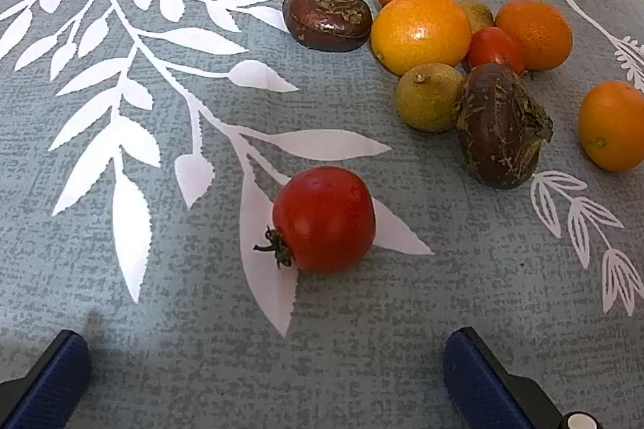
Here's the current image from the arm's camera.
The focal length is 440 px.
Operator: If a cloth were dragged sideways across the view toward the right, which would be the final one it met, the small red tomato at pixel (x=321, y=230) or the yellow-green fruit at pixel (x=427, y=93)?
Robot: The yellow-green fruit.
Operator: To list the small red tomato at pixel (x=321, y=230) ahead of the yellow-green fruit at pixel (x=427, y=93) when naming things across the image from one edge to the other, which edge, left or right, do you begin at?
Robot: Left.
